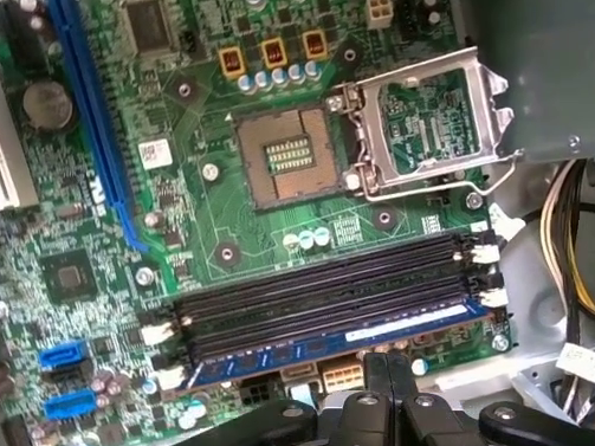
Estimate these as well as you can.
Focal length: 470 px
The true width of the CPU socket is 0.040m.
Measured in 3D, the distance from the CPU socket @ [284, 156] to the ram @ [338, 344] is 0.087m.
